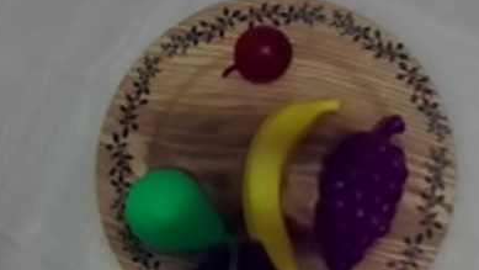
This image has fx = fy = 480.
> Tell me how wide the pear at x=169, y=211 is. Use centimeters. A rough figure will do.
about 6 centimeters
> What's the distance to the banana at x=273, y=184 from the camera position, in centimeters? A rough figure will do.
about 36 centimeters
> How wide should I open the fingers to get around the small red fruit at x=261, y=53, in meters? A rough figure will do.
about 0.05 meters
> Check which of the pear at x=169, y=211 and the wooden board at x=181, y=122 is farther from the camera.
the wooden board
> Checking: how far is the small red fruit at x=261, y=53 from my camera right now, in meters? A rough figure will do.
about 0.37 meters
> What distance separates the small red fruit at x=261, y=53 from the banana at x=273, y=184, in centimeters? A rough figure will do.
about 10 centimeters
